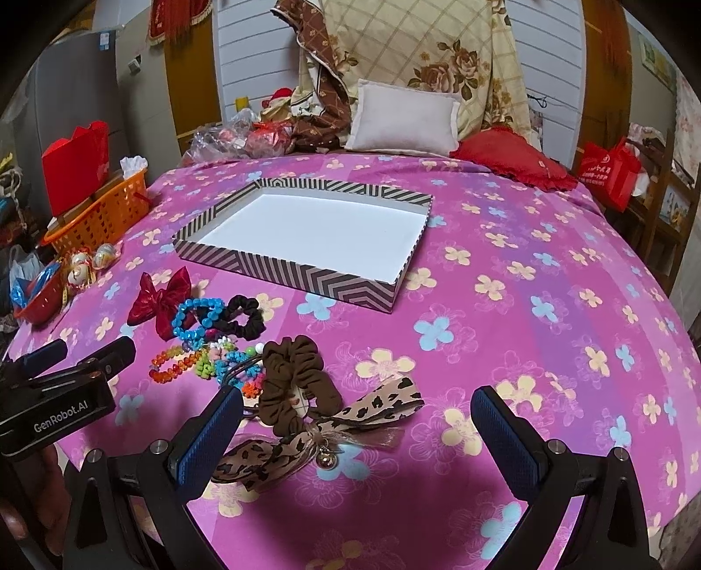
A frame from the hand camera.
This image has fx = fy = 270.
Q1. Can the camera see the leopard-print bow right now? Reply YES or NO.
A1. YES.

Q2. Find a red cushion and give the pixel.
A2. column 512, row 160

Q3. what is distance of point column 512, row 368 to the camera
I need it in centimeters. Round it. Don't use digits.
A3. Twenty-one centimetres.

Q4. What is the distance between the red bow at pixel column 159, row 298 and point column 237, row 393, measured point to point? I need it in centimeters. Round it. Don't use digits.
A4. Twenty-four centimetres.

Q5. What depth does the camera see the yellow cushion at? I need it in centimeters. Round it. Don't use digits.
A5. Can't see any yellow cushion.

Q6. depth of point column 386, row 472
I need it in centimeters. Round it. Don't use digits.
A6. Sixteen centimetres.

